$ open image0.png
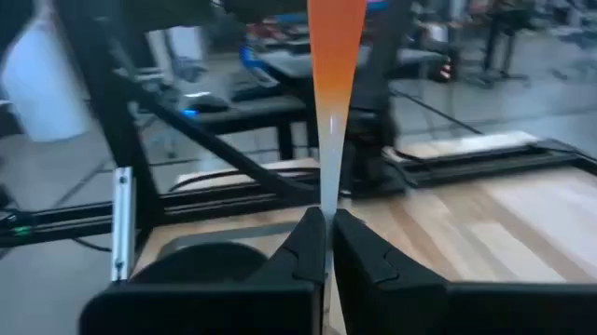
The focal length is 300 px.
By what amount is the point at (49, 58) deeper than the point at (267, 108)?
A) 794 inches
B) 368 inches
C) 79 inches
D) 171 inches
C) 79 inches
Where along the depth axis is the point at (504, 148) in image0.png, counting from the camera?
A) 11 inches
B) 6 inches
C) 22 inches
C) 22 inches
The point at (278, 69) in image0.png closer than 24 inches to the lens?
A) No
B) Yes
A) No
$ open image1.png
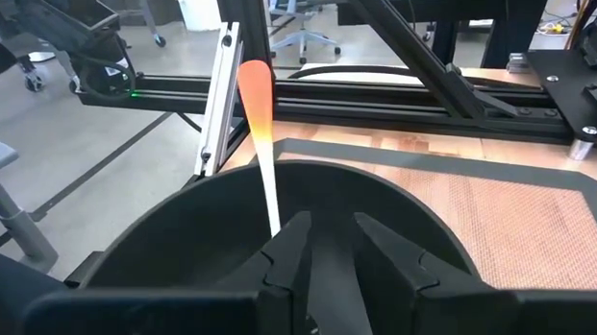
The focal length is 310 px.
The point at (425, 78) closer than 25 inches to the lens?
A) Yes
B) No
A) Yes
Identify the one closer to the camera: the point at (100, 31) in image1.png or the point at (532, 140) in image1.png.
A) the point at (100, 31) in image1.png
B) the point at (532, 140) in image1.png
B) the point at (532, 140) in image1.png
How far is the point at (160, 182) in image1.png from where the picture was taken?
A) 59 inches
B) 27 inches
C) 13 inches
A) 59 inches
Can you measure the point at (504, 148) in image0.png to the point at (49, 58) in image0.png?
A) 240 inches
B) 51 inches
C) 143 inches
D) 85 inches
C) 143 inches
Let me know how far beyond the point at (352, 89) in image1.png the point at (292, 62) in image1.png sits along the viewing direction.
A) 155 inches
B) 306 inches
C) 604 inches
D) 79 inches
D) 79 inches
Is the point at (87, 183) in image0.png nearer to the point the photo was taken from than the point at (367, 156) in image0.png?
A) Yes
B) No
B) No
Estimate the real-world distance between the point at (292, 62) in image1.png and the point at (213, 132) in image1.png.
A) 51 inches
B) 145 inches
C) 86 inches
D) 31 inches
C) 86 inches
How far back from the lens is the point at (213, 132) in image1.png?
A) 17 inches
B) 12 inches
B) 12 inches
